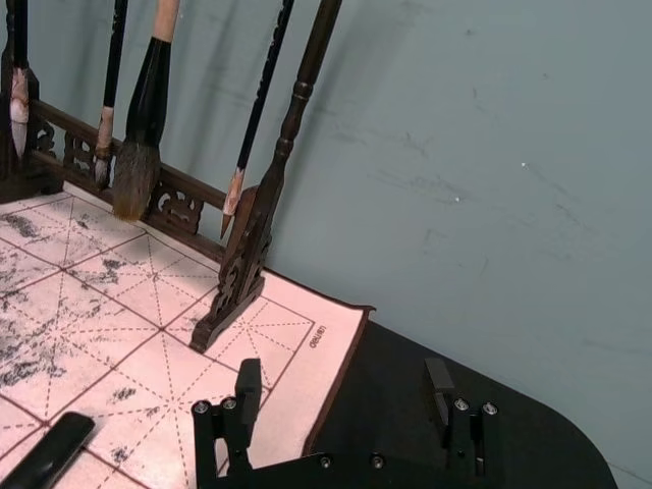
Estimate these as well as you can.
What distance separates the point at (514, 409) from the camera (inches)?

Approx. 14.8 in.

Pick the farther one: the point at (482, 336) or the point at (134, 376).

The point at (482, 336).

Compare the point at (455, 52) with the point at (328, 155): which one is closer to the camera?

The point at (455, 52).

